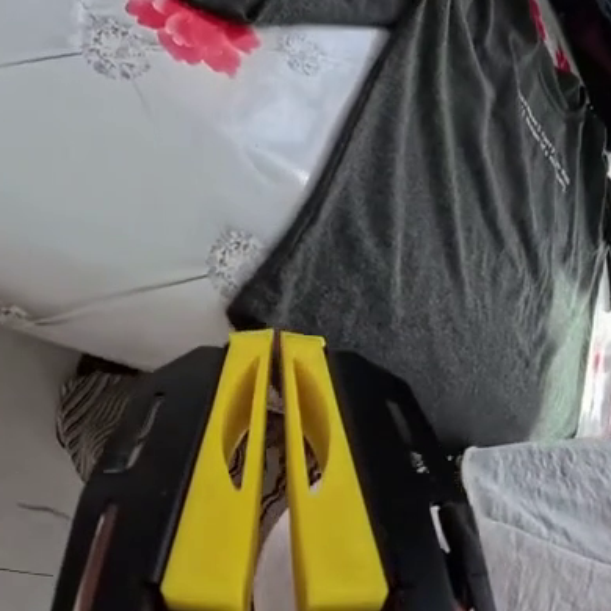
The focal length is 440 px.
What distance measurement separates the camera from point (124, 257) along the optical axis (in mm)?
199

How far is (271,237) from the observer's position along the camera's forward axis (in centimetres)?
24.6

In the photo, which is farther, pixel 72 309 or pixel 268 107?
pixel 268 107

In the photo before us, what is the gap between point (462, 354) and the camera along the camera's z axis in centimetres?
38.2

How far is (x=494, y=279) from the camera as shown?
42.3 centimetres

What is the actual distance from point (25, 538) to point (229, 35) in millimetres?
1143

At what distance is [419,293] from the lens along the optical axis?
0.334 m

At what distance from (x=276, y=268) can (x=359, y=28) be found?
213 mm

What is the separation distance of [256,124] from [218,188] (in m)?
0.050

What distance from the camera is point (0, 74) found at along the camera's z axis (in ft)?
0.503

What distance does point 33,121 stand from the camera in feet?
0.541

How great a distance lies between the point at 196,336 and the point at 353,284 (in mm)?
109

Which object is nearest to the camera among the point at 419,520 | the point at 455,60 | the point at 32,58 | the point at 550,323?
the point at 419,520

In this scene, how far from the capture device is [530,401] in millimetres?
488

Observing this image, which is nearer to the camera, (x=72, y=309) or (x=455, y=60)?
(x=72, y=309)

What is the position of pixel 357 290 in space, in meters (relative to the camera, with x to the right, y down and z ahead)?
(0.034, -0.010, 0.287)

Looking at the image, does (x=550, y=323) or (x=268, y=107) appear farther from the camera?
(x=550, y=323)

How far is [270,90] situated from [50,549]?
3.795 ft

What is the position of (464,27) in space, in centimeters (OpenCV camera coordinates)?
(15.6, -27.1, 36.9)

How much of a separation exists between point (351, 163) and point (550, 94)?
19.07 inches

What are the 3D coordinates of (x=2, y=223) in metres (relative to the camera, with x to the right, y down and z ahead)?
(-0.131, -0.038, 0.163)

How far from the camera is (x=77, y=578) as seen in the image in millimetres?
56

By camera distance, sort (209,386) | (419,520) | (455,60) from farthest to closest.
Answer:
(455,60) > (209,386) > (419,520)
